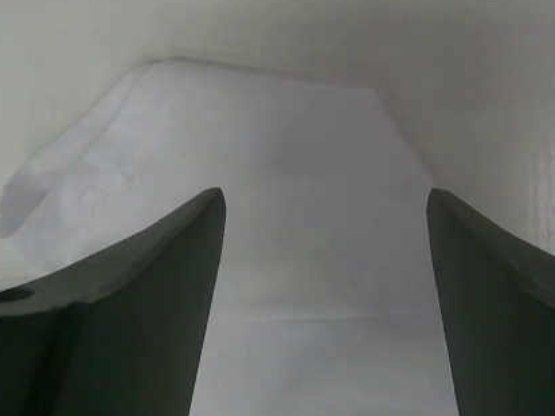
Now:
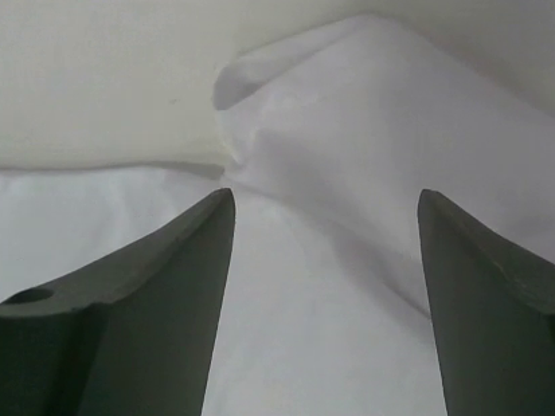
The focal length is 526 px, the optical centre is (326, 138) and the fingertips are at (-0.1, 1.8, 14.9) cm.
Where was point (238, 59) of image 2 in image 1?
[24, 172]
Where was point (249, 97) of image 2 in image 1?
[37, 208]
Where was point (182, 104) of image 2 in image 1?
out of view
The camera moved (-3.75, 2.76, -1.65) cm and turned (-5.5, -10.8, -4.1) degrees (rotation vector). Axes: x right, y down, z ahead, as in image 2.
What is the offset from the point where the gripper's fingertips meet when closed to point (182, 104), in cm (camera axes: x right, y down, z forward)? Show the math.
In image 1: out of view, so can't triangulate
Estimated depth ≈ 29.3 cm
Right of the camera = (x − centre x) × depth ÷ focal length = (182 − 326) × 29.3 ÷ 526 = -8.0 cm
Down from the camera = (y − centre y) × depth ÷ focal length = (104 − 138) × 29.3 ÷ 526 = -1.9 cm
From the fingertips = (right, down, depth) − fingertips = (-8.0, -1.9, 29.3) − (-0.1, 1.8, 14.9) = (-7.9, -3.7, 14.4) cm
If I closed now, would that point be between the fingertips? no
